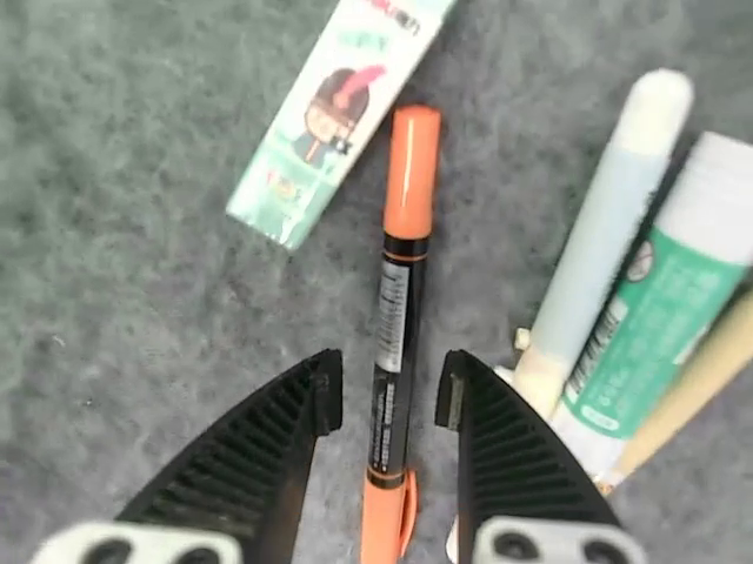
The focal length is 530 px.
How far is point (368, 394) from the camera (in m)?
0.15
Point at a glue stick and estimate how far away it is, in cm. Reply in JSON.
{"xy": [665, 317], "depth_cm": 12.3}
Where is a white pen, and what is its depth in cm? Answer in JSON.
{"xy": [612, 223], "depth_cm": 12.0}
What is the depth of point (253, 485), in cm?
8.6
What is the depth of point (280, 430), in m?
0.10
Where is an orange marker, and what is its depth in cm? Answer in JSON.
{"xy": [399, 235], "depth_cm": 12.5}
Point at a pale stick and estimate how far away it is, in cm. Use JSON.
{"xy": [707, 376], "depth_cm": 13.9}
